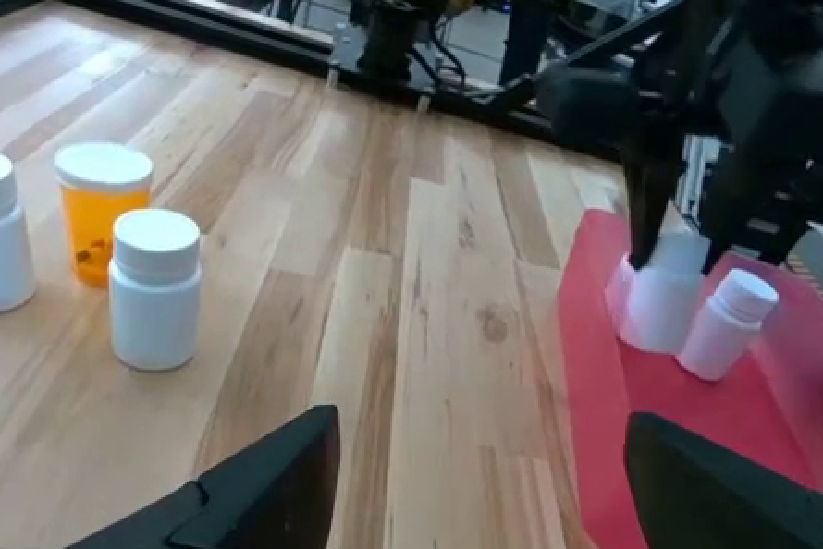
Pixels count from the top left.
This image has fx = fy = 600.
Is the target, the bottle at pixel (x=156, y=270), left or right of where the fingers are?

Left.

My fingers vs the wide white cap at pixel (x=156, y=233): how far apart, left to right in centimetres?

Left 14 centimetres.

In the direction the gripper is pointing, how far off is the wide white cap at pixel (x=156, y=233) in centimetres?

17 centimetres.

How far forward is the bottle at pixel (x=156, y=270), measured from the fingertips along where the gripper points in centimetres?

16 centimetres.

